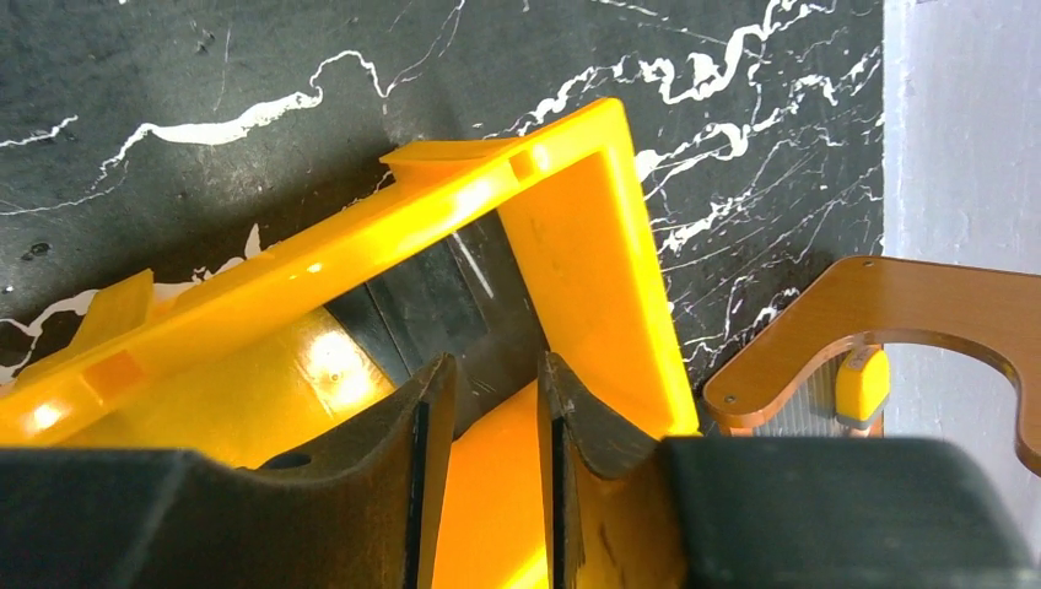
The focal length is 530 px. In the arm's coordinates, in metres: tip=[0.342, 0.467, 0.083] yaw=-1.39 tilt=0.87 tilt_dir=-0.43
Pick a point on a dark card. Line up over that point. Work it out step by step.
Dark card: at (424, 295)
Where the gripper would land: (410, 323)
Error right in the image ≈ 0.006 m
Error up in the image ≈ 0.010 m
Image right, in the arm's axes = (cos(yaw), sin(yaw)) = (cos(-1.39), sin(-1.39)) = (0.180, -0.984)
Image up, in the arm's axes = (-sin(yaw), cos(yaw)) = (0.984, 0.180)
Move = error right × image right + error up × image up = 0.006 × (0.180, -0.984) + 0.010 × (0.984, 0.180) = (0.011, -0.004) m
Goal = tip + move = (0.342, 0.467) + (0.011, -0.004) = (0.353, 0.463) m
Length of the move = √(0.011² + (-0.004)²) = 0.012 m
Lined up before the move (within 0.02 m)? 0.012 < 0.02, so yes
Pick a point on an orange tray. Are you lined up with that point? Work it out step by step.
Orange tray: at (589, 244)
Where the gripper would land: (410, 323)
Error right in the image ≈ 0.034 m
Error up in the image ≈ 0.031 m
Image right, in the arm's axes = (cos(yaw), sin(yaw)) = (cos(-1.39), sin(-1.39)) = (0.180, -0.984)
Image up, in the arm's axes = (-sin(yaw), cos(yaw)) = (0.984, 0.180)
Move = error right × image right + error up × image up = 0.034 × (0.180, -0.984) + 0.031 × (0.984, 0.180) = (0.037, -0.028) m
Goal = tip + move = (0.342, 0.467) + (0.037, -0.028) = (0.379, 0.439) m
Length of the move = √(0.037² + (-0.028)²) = 0.046 m
Lined up (within 0.02 m)? 0.046 ≥ 0.02, so no
